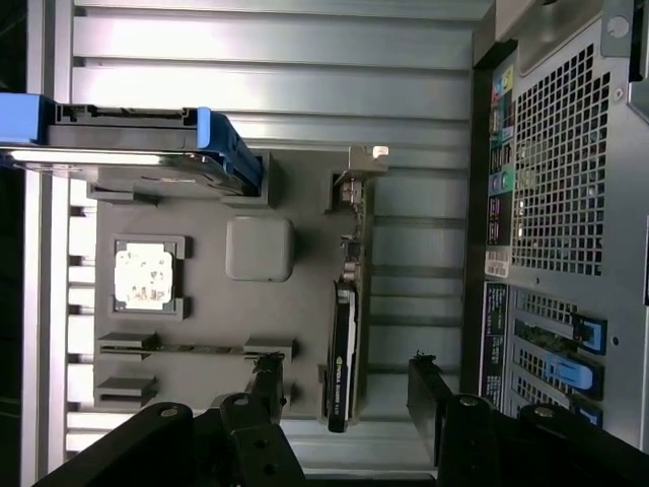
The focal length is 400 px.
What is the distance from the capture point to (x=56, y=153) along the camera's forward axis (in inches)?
6.58

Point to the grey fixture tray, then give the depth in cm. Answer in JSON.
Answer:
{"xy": [203, 303], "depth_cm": 31.6}

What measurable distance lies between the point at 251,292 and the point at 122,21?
24.0cm

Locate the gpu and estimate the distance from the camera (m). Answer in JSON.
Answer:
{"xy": [345, 335], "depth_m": 0.241}

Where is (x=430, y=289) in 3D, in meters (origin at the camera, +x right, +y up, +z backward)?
(0.086, -0.033, -0.322)

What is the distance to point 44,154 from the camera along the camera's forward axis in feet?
0.550

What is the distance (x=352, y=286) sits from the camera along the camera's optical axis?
24.7 centimetres

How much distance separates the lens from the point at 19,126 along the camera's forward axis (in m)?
0.159

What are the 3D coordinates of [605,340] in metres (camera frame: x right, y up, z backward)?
(0.124, -0.040, -0.173)

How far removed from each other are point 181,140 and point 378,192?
187mm

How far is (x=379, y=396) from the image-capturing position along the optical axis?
1.066 ft

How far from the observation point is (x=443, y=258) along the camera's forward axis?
32.0cm

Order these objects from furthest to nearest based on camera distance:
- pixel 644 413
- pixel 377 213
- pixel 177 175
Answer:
pixel 377 213
pixel 177 175
pixel 644 413

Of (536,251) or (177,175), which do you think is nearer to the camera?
(177,175)

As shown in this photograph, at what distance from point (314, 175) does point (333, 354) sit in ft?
0.467

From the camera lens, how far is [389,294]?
0.323 meters

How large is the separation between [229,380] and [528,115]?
28.6cm

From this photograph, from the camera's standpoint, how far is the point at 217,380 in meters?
0.317

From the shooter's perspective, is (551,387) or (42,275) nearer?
(551,387)
